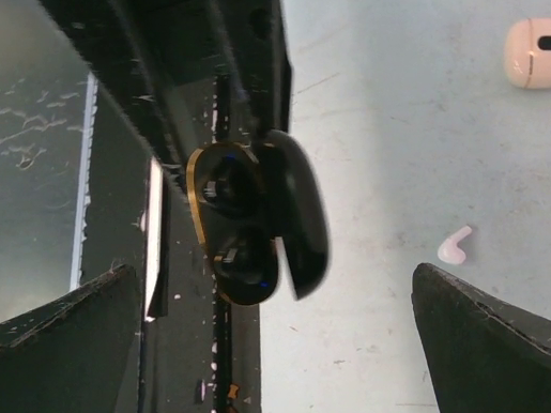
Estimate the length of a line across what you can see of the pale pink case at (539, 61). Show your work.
Actual size ≈ 5.2 cm
Endpoints: (539, 18), (539, 88)
Size in the image = 88 - 18 = 70 px
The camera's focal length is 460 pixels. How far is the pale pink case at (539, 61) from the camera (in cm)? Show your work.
Depth = focal length × actual size / size in the image = 460 × 5.2 / 70 = 34.2 cm
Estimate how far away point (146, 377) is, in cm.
34.9
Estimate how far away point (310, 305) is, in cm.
34.0
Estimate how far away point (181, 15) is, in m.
0.155
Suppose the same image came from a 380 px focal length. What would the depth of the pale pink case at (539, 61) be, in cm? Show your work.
Depth = focal length × actual size / size in the image = 380 × 5.2 / 70 = 28.2 cm
